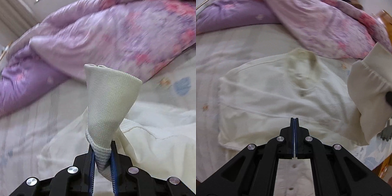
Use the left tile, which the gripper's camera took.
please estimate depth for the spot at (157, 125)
~35.0 cm
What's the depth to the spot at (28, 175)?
~45.7 cm
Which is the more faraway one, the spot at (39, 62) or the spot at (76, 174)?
the spot at (39, 62)
